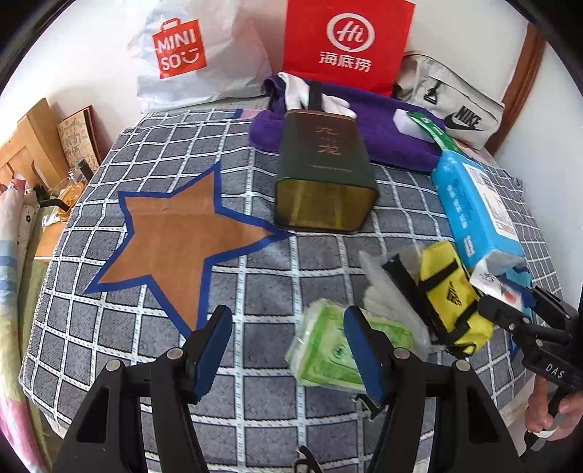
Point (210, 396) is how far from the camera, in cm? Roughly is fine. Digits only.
13
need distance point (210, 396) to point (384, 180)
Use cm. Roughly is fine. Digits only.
29
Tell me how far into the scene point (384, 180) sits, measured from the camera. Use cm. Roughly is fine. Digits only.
25
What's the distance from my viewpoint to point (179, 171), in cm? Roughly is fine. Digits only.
23
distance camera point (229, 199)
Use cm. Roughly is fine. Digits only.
21
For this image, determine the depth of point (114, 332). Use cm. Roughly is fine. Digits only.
14
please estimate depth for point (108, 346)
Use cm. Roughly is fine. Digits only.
13
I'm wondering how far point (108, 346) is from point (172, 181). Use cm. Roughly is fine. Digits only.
18
